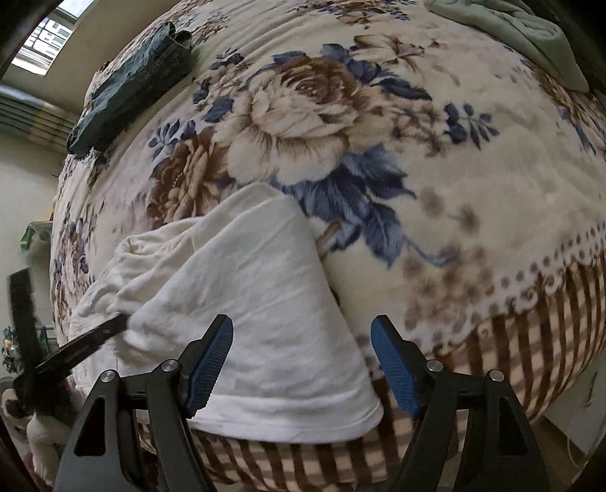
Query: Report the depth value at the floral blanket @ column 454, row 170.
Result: Somewhere near 15.9 cm.
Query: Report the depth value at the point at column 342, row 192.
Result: Somewhere near 18.9 cm.
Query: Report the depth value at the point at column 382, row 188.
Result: Somewhere near 17.7 cm.
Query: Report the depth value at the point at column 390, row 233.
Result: Somewhere near 17.1 cm.
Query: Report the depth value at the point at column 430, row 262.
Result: Somewhere near 15.9 cm.
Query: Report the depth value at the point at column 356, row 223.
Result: Somewhere near 18.1 cm.
